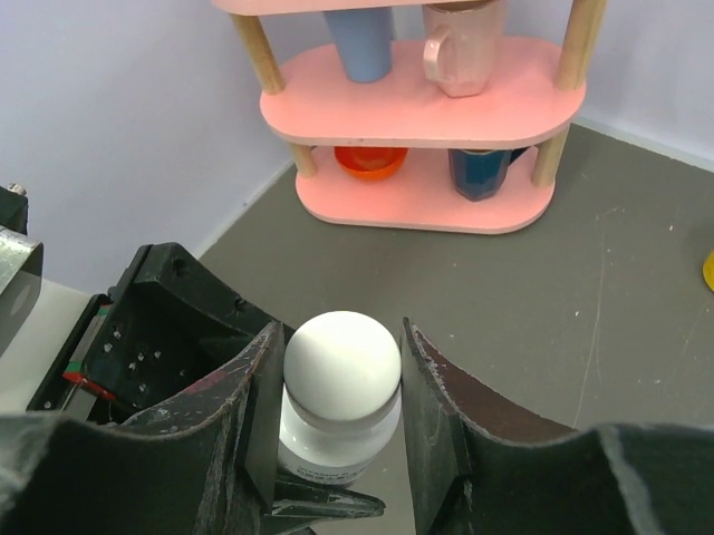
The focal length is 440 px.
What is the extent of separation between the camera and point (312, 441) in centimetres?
14.4

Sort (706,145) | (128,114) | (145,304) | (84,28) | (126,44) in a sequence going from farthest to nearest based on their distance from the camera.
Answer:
1. (706,145)
2. (128,114)
3. (126,44)
4. (84,28)
5. (145,304)

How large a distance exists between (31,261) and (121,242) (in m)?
0.586

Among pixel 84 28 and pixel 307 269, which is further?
pixel 307 269

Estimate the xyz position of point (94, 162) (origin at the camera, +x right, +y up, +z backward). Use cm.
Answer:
(-34.1, 14.1, -56.1)

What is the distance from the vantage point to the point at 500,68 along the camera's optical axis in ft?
1.711

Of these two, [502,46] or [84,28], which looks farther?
[502,46]

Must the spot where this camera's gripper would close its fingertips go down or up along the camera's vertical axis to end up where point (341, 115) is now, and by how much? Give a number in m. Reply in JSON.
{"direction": "up", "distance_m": 0.211}

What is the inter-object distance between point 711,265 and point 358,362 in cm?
58.6

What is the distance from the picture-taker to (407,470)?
2.93 inches

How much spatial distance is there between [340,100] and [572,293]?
0.390 metres

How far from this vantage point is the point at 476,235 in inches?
25.19

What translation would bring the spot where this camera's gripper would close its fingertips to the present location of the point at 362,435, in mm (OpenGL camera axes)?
(5, -33, 9)

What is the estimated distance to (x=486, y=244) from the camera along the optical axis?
0.630m

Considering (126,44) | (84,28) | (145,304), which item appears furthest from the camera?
(126,44)

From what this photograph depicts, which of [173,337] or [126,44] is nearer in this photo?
[173,337]

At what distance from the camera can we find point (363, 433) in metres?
0.138

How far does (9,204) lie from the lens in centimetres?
13.1

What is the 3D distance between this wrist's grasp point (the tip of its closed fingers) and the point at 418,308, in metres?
0.463

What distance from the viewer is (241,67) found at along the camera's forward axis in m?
0.656

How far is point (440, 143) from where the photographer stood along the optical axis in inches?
19.51

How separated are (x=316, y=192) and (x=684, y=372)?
1.791 ft

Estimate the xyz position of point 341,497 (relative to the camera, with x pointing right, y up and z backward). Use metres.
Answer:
(-0.006, -0.090, -0.173)

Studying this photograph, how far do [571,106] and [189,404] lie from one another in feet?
1.701

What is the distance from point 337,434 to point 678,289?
1.917ft

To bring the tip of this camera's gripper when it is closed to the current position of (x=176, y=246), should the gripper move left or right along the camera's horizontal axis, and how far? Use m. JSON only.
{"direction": "left", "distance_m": 0.071}

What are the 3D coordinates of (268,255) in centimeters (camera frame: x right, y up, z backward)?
(-14.0, 2.4, -69.4)
